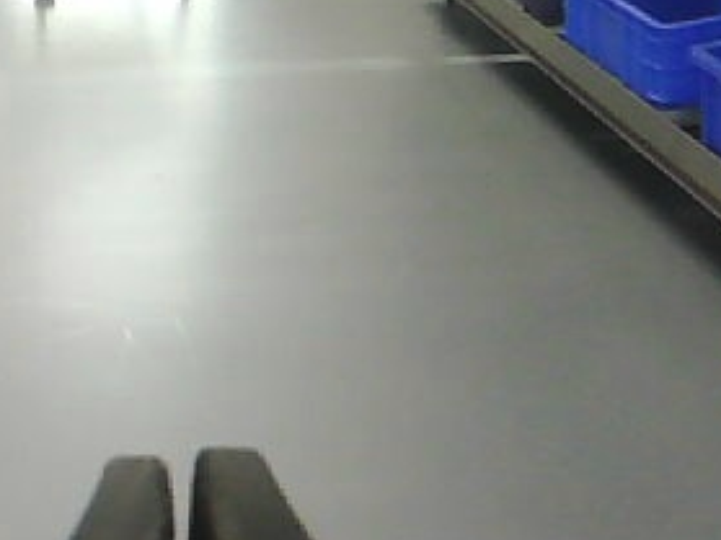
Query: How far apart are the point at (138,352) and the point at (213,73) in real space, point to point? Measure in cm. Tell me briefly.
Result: They're about 119 cm apart.
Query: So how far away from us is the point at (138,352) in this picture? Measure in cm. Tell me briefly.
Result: It's 187 cm away.
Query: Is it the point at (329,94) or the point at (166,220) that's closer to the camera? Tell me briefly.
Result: The point at (166,220) is nearer.
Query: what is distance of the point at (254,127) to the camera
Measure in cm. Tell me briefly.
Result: It's 264 cm away.
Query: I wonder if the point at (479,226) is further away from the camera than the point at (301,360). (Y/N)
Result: Y
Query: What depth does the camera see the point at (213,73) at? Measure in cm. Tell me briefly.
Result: Approximately 291 cm.
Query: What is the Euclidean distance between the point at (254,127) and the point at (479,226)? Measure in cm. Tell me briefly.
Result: approx 60 cm
